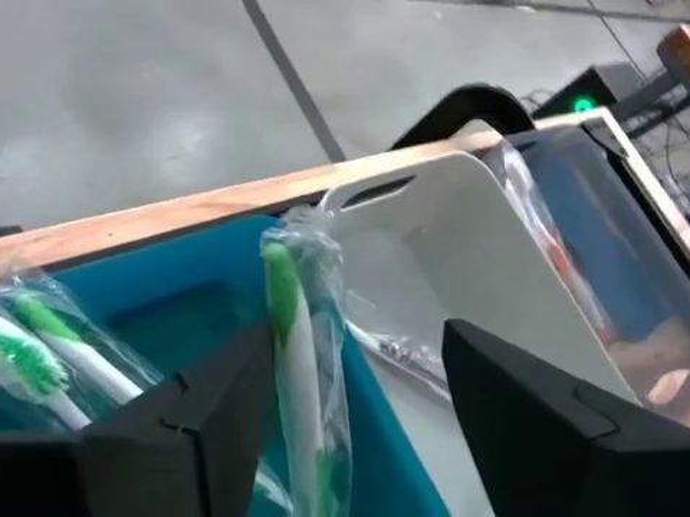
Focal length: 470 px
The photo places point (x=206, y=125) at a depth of 140cm.
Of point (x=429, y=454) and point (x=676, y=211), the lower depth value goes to point (x=429, y=454).
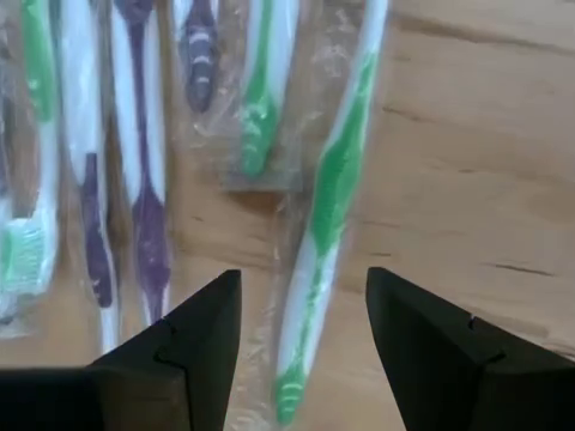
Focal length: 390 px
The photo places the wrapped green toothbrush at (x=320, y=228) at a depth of 12cm.
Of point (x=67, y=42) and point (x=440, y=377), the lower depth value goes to point (x=440, y=377).
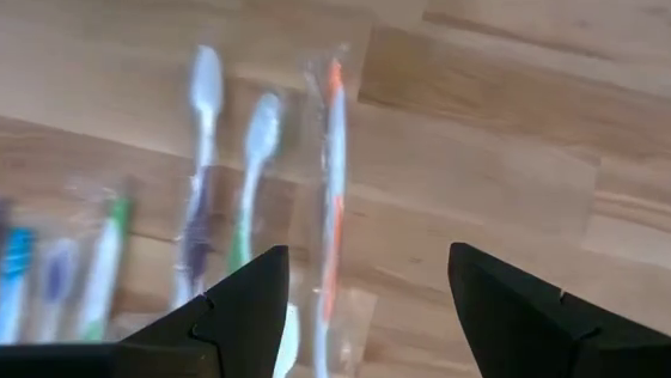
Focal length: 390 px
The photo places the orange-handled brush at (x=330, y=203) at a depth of 18cm.
